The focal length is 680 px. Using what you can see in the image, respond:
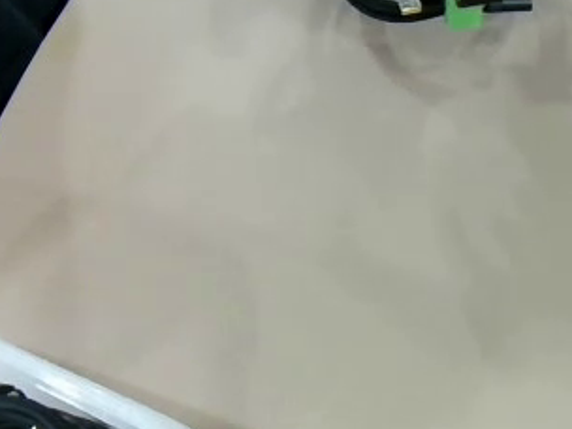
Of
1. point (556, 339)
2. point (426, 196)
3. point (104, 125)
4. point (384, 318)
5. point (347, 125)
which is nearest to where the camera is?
point (556, 339)

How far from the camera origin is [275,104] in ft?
1.590

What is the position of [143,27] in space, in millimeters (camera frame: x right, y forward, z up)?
(-122, 558, 159)

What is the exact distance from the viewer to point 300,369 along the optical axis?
39.2 cm

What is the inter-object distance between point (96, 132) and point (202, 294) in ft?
0.563

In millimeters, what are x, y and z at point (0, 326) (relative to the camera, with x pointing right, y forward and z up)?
(-208, 461, -74)

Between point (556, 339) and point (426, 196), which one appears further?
point (426, 196)

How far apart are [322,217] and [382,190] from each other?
4.2 centimetres

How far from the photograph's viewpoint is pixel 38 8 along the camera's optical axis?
2.216 ft

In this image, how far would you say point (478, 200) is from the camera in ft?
1.354

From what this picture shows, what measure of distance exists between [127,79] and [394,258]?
26.7 centimetres

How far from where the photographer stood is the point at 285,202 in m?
0.445

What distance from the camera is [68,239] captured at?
1.567ft

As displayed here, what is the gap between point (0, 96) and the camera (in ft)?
2.139

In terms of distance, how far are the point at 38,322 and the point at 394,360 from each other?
24.8 centimetres

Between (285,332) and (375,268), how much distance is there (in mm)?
67

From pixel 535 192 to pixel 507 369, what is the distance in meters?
0.116

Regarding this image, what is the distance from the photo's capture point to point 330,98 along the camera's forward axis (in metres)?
0.475

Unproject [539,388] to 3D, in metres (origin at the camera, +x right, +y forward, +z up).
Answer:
(0.140, 0.352, -0.096)

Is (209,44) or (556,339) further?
(209,44)

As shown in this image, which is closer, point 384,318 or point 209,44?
point 384,318

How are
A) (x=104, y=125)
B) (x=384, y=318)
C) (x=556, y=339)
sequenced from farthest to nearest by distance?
(x=104, y=125), (x=384, y=318), (x=556, y=339)

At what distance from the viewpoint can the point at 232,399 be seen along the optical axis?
0.393 meters
